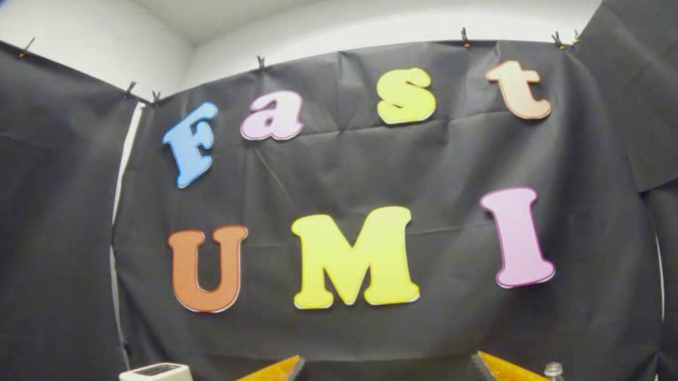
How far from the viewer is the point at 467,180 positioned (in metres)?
0.87

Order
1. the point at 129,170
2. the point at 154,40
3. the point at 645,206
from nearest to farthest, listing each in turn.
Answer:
the point at 645,206 → the point at 129,170 → the point at 154,40

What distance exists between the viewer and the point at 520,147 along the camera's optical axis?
2.855 feet

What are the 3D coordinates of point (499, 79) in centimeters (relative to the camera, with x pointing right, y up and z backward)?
(54.9, 47.6, -99.2)

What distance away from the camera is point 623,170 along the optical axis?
70.7cm

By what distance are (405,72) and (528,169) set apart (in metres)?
0.59

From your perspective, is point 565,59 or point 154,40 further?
point 154,40

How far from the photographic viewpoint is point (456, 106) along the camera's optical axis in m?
0.99

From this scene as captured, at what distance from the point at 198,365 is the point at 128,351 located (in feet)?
1.32

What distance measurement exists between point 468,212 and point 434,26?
144.9 cm

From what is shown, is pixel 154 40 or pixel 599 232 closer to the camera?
pixel 599 232

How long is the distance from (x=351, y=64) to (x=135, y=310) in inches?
52.59

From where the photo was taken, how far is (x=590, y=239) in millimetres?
691

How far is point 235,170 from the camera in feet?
3.57

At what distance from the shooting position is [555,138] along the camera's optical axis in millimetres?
825

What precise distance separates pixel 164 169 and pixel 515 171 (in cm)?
127.2

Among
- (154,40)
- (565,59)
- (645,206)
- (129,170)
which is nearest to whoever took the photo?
(645,206)

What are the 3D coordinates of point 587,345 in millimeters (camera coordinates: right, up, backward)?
(652, -448, -565)

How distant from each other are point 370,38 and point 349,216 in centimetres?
140.2

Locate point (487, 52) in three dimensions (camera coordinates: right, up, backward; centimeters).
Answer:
(55.5, 65.2, -107.8)

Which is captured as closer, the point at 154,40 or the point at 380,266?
the point at 380,266

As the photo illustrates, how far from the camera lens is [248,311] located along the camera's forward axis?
33.98 inches

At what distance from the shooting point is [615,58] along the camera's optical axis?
683 mm
